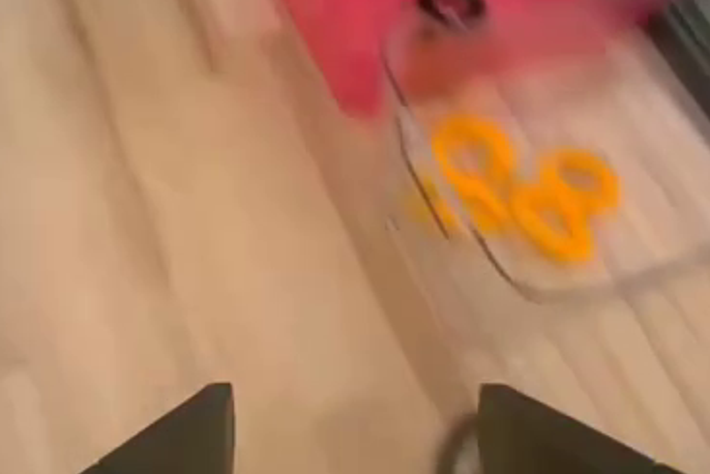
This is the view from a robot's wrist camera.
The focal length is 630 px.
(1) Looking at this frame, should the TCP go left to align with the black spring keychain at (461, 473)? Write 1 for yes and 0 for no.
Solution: 0
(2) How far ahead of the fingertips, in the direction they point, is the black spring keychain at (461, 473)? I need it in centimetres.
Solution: about 19 cm
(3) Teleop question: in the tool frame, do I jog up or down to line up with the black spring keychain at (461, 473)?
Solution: down
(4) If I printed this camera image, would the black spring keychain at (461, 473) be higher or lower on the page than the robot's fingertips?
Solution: lower
